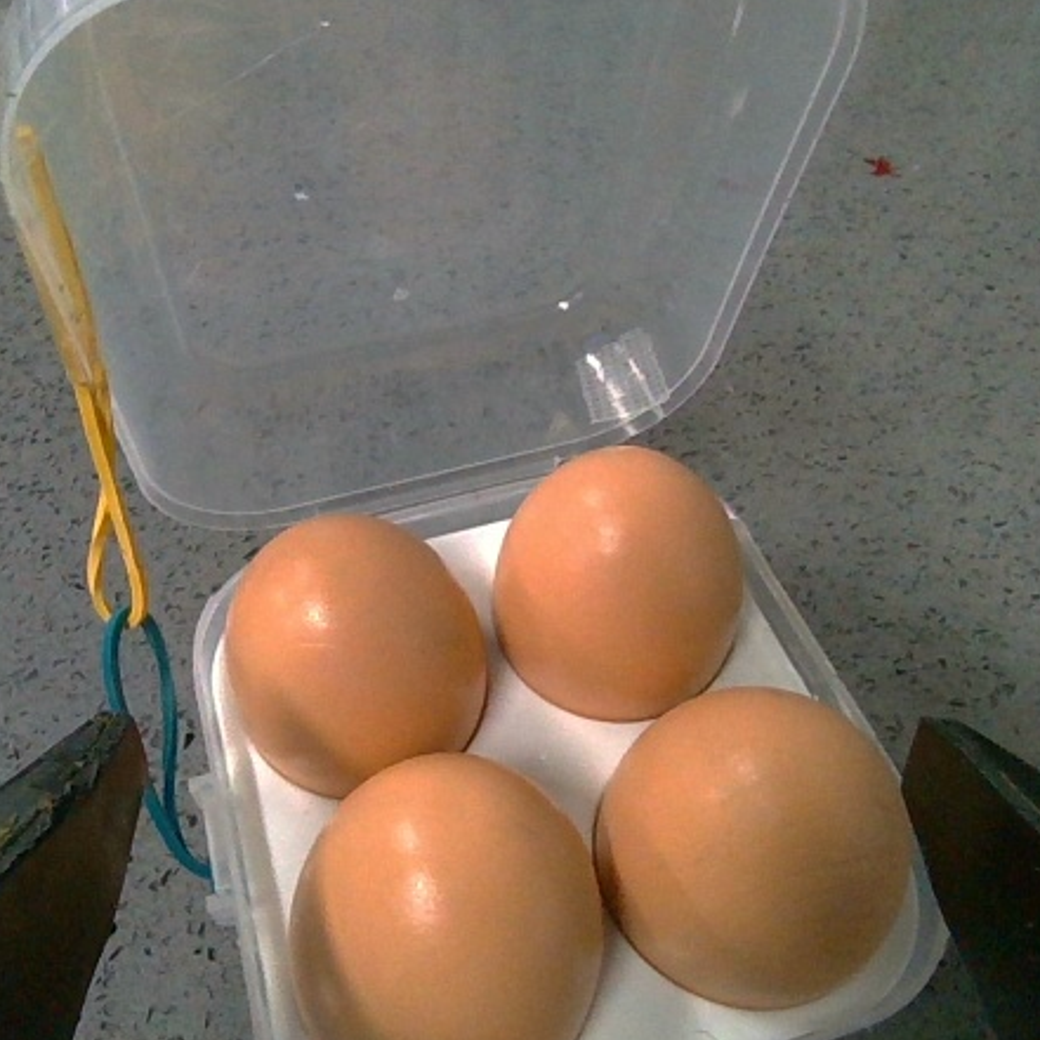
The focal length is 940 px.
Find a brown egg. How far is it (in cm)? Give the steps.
Pixel: (753, 840)
Endpoints: (754, 687), (754, 1012)
Size in the image = 1012 − 687 = 325 px
True size ≈ 4.2 cm
Distance = focal length × true size ÷ size in the image = 940 × 4.2 ÷ 325 = 12.1 cm
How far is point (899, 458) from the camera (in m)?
0.236
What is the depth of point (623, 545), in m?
0.145
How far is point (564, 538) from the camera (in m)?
0.148
